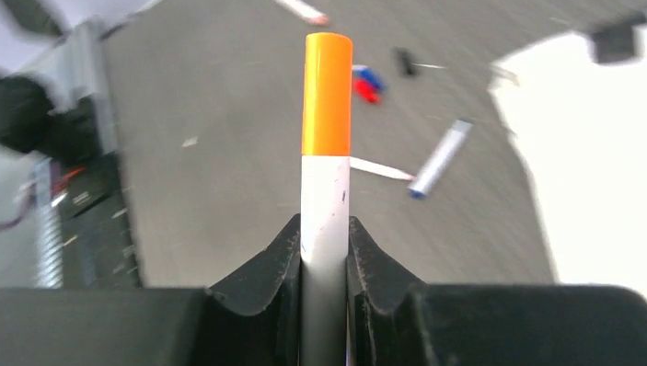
Question: Find the real distance, not the image one, between point (623, 238) and point (71, 120). Use millimetres. No need to be exact.
Answer: 634 millimeters

Question: Find the real distance, not the image one, between point (483, 214) and point (594, 101). Use millimetres. No need to be exact.
Answer: 115 millimeters

Question: Find the real distance, not the image one, between point (546, 195) and point (25, 110). Use millimetres. No need to be exact.
Answer: 543 millimeters

Question: Work out how far point (594, 101) is from the camera's viewpoint. Use millimetres. No need to be exact.
Answer: 285 millimeters

